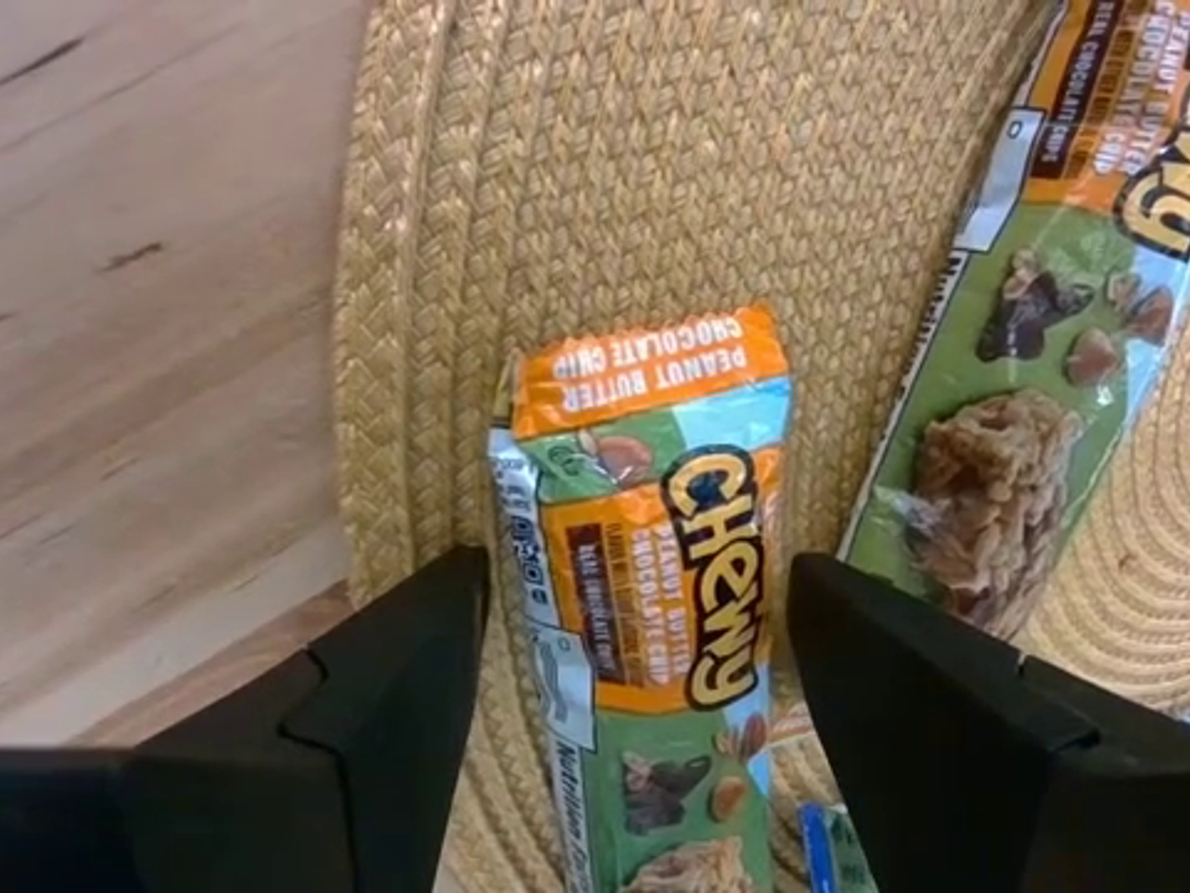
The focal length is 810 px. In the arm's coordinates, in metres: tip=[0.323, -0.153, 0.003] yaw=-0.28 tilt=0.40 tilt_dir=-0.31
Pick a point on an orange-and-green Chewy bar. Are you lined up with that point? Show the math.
Orange-and-green Chewy bar: pixel (665, 651)
Spot straight below the gripper: (650, 592)
Error right in the image: about -0.004 m
Error up in the image: about -0.002 m
Image right, in the arm's axes = (cos(yaw), sin(yaw)) = (cos(-0.28), sin(-0.28)) = (0.961, -0.276)
Image up, in the arm's axes = (-sin(yaw), cos(yaw)) = (0.276, 0.961)
Move = error right * image right + error up * image up = -0.004 * (0.961, -0.276) + (-0.002) * (0.276, 0.961) = (-0.004, -0.001) m
New position = tip + move = (0.323, -0.153) + (-0.004, -0.001) = (0.319, -0.154) m
Length of the move = sqrt((-0.004)^2 + (-0.001)^2) = 0.004 m
Lined up (within 0.02 m)? 0.004 < 0.02, so yes
